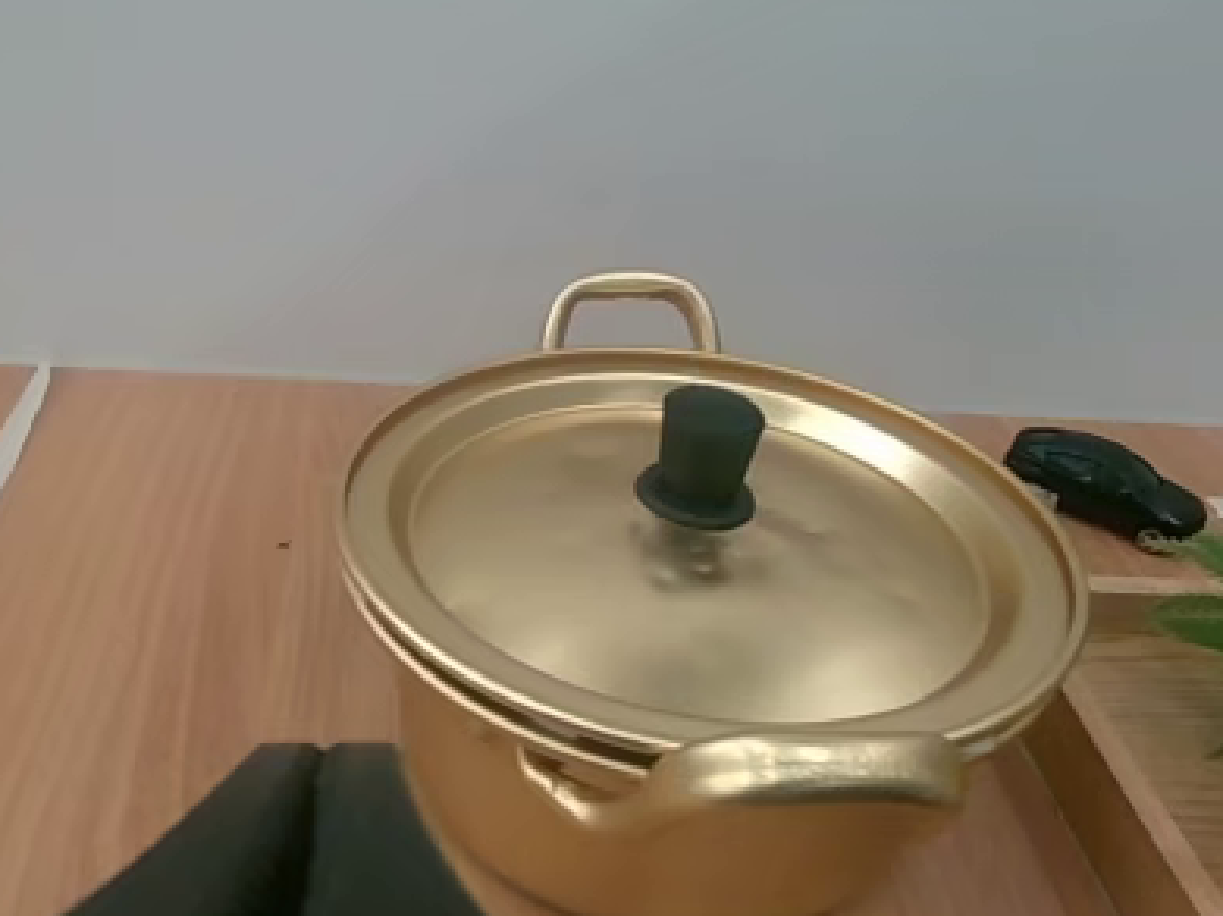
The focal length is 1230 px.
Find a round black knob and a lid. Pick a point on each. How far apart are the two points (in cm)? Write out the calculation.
Round black knob: at (710, 428), depth: about 27.0 cm
Lid: at (663, 553), depth: about 26.9 cm
Gap across the image: about 3.0 cm
Depth gap = 27.0 - 26.9 = 0.1 cm
Distance = sqrt(gap across the image^2 + depth gap^2) = sqrt(3.0^2 + 0.1^2) = 3.0 cm
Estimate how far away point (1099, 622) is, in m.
0.365
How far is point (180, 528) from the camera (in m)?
0.404
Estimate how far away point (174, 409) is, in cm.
47.5
